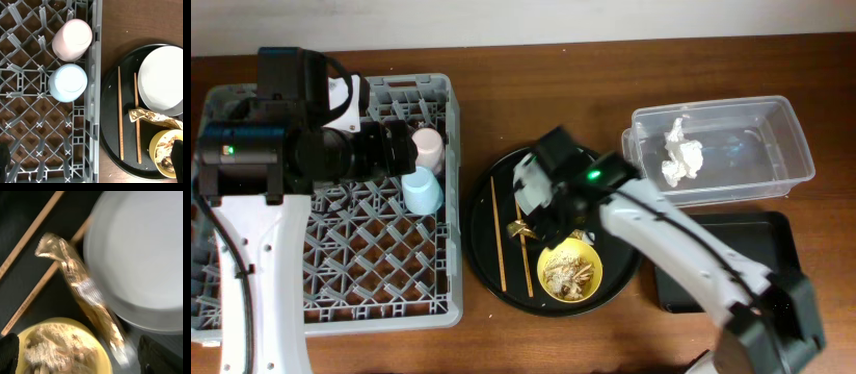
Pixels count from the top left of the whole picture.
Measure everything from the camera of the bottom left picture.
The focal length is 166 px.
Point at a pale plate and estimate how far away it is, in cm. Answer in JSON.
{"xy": [166, 257], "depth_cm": 19.5}
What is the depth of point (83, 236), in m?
0.197
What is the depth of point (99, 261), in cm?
19.9
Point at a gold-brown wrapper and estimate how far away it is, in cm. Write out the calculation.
Pixel: (79, 287)
Endpoints: (43, 236), (125, 343)
Apparent size = √((125 - 43)² + (343 - 236)²) = 135 px
True size ≈ 15.1 cm
Distance from the camera = focal length × true size / apparent size = 166 × 15.1 / 135 = 18.6 cm
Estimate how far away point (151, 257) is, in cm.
19.6
